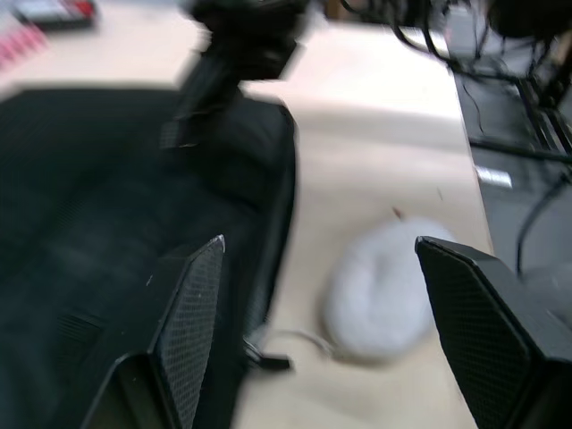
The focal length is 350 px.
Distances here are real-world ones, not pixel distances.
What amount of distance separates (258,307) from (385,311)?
0.069m

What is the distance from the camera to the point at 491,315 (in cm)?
6.4

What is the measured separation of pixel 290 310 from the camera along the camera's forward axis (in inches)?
7.80

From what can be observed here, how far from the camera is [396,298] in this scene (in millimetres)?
185

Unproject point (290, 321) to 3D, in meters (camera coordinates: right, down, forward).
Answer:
(0.003, 0.059, 0.194)

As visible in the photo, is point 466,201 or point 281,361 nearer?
point 281,361

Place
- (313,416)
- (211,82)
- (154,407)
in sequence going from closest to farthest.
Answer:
(154,407) → (313,416) → (211,82)

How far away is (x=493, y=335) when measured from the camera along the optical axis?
0.207ft

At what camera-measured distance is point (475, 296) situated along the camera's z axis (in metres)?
0.070

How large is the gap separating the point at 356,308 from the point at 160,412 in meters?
0.139

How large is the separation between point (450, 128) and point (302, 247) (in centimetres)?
22.7

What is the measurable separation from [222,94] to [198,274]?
18.5 cm

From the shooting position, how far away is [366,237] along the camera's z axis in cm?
22.6

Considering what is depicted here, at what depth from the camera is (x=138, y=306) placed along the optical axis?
2.50 inches

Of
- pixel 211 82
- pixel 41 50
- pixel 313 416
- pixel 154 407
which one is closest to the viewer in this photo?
pixel 154 407

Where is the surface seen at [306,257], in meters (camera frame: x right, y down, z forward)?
(0.013, 0.028, 0.224)

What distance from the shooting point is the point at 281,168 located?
0.880 ft

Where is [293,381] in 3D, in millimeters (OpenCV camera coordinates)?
(4, 83, 174)

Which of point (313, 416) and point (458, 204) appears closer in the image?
point (313, 416)

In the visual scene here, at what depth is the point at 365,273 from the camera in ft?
0.661

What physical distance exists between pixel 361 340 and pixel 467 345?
11.0 cm

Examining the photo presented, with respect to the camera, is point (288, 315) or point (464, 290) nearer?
point (464, 290)

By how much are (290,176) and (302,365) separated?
0.461ft
